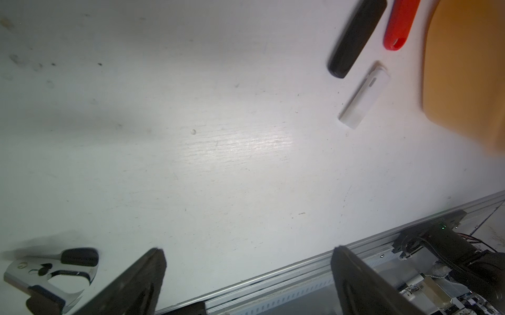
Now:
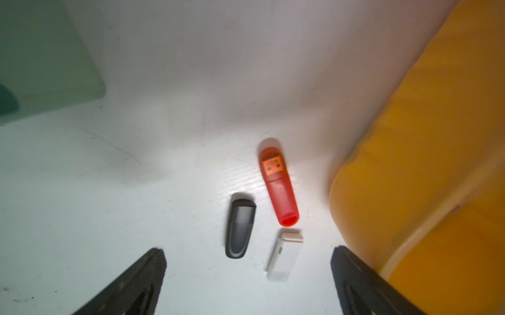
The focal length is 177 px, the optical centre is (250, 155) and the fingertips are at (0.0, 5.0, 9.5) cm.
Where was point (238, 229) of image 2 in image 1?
[361, 31]
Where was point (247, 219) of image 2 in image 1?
[375, 17]
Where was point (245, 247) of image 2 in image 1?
[350, 66]
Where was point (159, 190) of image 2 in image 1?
out of view
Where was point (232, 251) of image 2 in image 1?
[339, 67]
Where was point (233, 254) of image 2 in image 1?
[336, 72]
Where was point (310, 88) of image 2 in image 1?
out of view
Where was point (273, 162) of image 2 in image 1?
out of view
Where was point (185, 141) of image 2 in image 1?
out of view
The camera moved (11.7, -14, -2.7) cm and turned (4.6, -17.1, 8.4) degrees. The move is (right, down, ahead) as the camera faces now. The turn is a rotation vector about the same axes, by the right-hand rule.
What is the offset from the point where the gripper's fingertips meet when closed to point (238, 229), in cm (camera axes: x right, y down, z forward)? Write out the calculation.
Match in image 1: (361, 31)
Lens distortion: small
Corrected for the turn = (361, 31) rotated by (-4.6, 17.1, -8.4) degrees = (418, 1)
Parallax in y = 1 − 229 = -228 px
Pixels from centre = 1 − 155 = -154 px
Depth = (focal length × move down − pixels from centre × move ahead) / parallax = (177 × (-14) − (-154) × (-2.7)) / (-228) = (-2478 − 415.8) / (-228) = -2893.8 / (-228) = 12.7 cm
Right of the camera ≈ -0.9 cm
Down from the camera ≈ 5.0 cm
Offset = (right, down, depth) − fingertips = (-0.9, 5.0, 12.7) − (0.0, 5.0, 9.5) = (-0.9, 0.0, 3.2) cm
Would the fingertips close on that exact spot? no
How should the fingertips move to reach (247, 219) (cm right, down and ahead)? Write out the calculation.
Match in image 1: (375, 17)
Lens distortion: small
Corrected for the turn = (375, 17) rotated by (-4.6, 17.1, -8.4) degrees = (434, -21)
Parallax in y = -21 − 219 = -240 px
Pixels from centre = -21 − 155 = -176 px
Depth = (focal length × move down − pixels from centre × move ahead) / parallax = (177 × (-14) − (-176) × (-2.7)) / (-240) = (-2478 − 475.2) / (-240) = -2953.2 / (-240) = 12.3 cm
Right of the camera ≈ -0.2 cm
Down from the camera ≈ 4.2 cm
Offset = (right, down, depth) − fingertips = (-0.2, 4.2, 12.3) − (0.0, 5.0, 9.5) = (-0.2, -0.8, 2.8) cm
Would the fingertips close on that exact spot? no
